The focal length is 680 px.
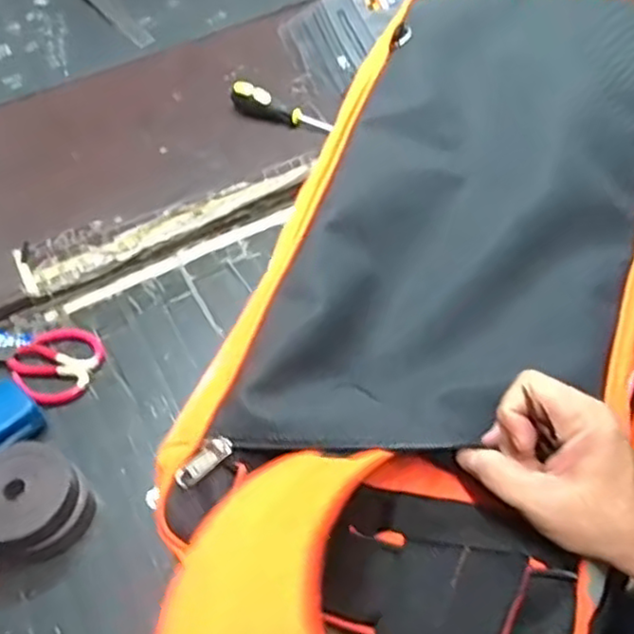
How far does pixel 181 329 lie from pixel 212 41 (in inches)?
21.72

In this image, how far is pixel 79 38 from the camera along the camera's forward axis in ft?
3.835

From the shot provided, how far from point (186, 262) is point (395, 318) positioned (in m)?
0.425

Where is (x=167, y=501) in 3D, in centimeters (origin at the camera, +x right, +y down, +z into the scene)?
(-9.4, 11.7, 41.9)

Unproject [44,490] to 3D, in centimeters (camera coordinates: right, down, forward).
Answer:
(-24.9, 16.0, 61.6)

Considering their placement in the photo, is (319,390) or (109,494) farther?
(109,494)

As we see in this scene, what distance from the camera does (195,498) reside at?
0.421 metres

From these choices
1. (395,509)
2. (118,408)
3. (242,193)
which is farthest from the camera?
(242,193)

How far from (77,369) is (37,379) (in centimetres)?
4.5

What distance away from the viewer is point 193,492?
422 millimetres

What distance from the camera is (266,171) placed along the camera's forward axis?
3.032ft

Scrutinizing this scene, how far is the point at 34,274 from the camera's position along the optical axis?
33.18 inches

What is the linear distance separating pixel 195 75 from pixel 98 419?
58.8 cm

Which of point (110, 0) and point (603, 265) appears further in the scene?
point (110, 0)

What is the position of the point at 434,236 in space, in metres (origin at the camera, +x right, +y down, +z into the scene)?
(0.096, -0.063, 0.563)

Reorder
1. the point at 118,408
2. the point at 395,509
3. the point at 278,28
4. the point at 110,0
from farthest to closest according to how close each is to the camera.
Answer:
the point at 110,0 > the point at 278,28 > the point at 118,408 > the point at 395,509

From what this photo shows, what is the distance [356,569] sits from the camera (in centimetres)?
41.8

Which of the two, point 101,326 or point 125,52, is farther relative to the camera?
point 125,52

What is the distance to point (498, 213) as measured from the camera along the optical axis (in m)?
0.579

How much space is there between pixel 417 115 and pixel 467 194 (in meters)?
0.112

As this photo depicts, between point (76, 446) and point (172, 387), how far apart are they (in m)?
0.116

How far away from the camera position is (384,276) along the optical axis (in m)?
0.535

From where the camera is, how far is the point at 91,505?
65.1cm
